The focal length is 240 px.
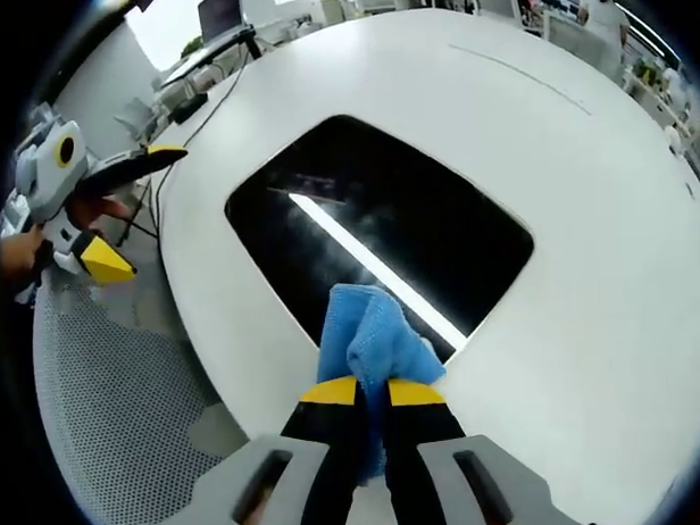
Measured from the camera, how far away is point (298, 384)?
0.141m

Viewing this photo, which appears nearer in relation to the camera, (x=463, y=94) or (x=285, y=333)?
(x=285, y=333)

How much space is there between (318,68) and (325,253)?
35.5 centimetres

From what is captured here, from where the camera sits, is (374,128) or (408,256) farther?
(374,128)

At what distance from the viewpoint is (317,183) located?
0.191 m

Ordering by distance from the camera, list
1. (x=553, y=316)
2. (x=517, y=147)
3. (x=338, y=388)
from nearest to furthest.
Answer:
(x=338, y=388), (x=553, y=316), (x=517, y=147)

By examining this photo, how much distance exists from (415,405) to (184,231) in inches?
10.65

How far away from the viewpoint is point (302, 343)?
0.150 metres

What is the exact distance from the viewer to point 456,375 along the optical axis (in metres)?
0.122

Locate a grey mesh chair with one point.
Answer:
(119, 380)

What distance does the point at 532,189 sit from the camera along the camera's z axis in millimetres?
153

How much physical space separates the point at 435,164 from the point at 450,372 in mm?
154

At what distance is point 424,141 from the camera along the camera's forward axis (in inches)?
7.50

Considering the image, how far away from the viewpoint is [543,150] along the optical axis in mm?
164

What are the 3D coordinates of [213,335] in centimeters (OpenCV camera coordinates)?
(-11.3, 5.9, 16.8)

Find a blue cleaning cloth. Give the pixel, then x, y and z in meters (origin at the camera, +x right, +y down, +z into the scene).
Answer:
(373, 340), at (0.010, 0.034, 0.102)

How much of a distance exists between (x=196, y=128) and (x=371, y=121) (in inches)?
13.90

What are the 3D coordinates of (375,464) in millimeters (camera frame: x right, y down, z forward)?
(11, 100, 87)

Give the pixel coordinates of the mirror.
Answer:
[375,238]

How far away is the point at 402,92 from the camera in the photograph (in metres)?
0.229
